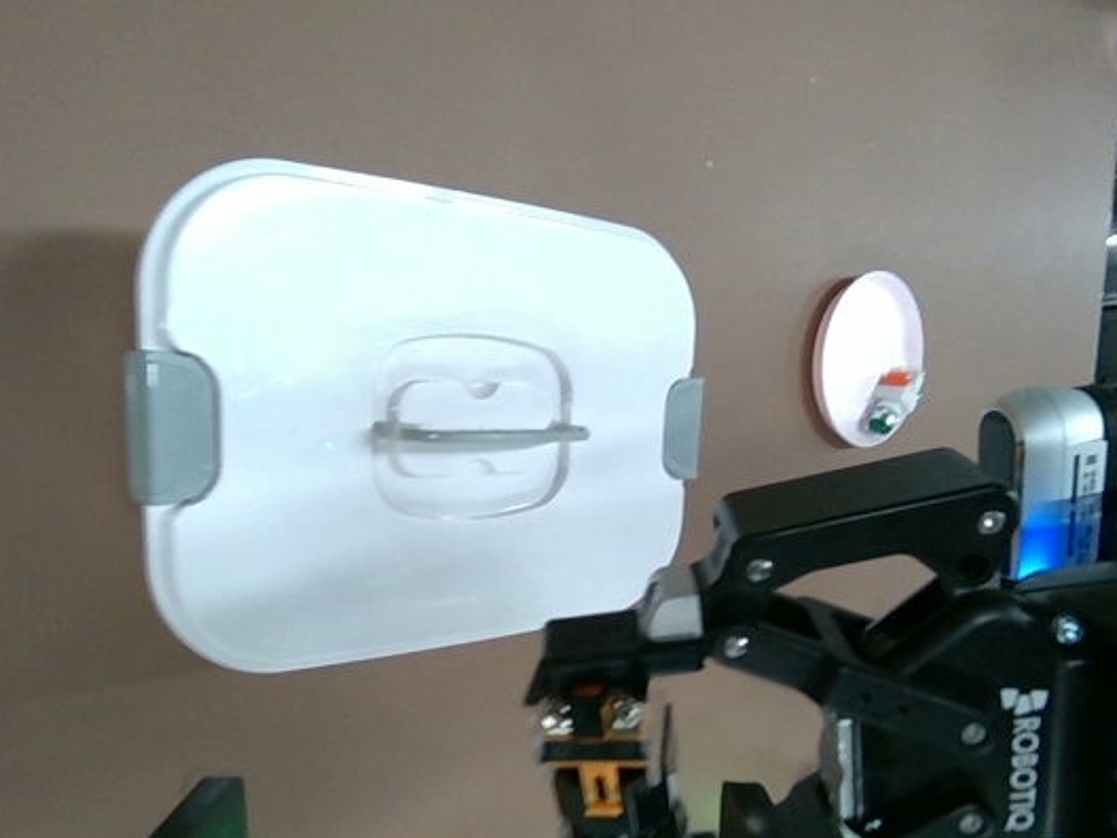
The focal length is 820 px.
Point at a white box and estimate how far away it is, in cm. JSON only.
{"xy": [276, 320], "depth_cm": 36.3}
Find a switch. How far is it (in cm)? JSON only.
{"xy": [608, 786], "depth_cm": 18.8}
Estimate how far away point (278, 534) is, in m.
0.382
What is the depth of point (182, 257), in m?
0.336
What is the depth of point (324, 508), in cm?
39.4
